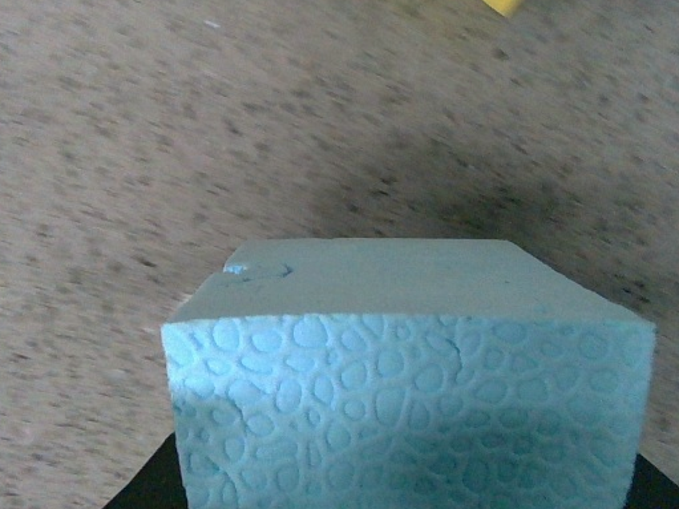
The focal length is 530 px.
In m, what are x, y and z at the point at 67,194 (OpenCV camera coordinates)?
(-0.082, -0.018, 0.156)

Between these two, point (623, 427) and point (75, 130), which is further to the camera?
point (75, 130)

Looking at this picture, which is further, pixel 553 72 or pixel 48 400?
pixel 48 400

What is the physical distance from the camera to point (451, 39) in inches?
5.63

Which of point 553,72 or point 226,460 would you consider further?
point 553,72

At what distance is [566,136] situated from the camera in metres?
0.144

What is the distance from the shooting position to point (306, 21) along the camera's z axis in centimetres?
14.6

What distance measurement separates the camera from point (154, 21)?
0.149 metres

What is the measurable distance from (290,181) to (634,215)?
94 mm

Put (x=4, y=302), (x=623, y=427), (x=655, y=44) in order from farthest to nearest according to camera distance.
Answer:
(x=4, y=302), (x=655, y=44), (x=623, y=427)

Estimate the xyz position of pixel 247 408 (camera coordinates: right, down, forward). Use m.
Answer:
(-0.011, 0.018, 0.061)

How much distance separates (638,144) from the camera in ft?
0.468

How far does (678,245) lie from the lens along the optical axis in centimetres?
14.5

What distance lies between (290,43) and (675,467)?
16.1cm

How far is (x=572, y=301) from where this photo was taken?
68mm

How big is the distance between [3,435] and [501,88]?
0.185 metres

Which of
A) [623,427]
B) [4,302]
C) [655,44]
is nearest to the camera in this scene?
[623,427]

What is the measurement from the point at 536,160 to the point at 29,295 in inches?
6.08

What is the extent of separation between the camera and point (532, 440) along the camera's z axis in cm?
6.2

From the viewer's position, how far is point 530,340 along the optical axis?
60 mm

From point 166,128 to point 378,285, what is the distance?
4.13 inches

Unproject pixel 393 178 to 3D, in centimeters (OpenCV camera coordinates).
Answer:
(1.5, -2.1, 14.8)
